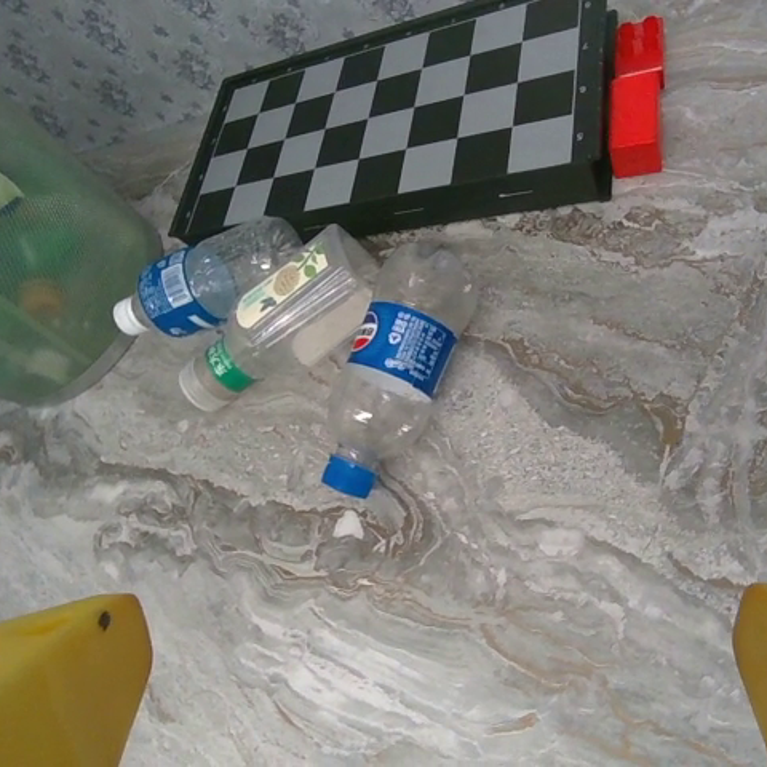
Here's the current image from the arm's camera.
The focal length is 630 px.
Along the image's vertical axis, the small white scrap is displaced from the red block at pixel [636, 96] in this direction: down.
On the horizontal axis of the image, the black-and-white checkerboard at pixel [416, 112] is positioned relative to the gripper on the left.
The side of the image the black-and-white checkerboard at pixel [416, 112] must move toward to reach the blue label is the left.
Considering only the image's vertical axis, the way the blue label lies from the red block at pixel [636, 96] is down.
The photo shows the red block at pixel [636, 96], relative to the small white scrap, on the right.
Toward the blue label, the black-and-white checkerboard at pixel [416, 112] must move in the image in this vertical direction: down.
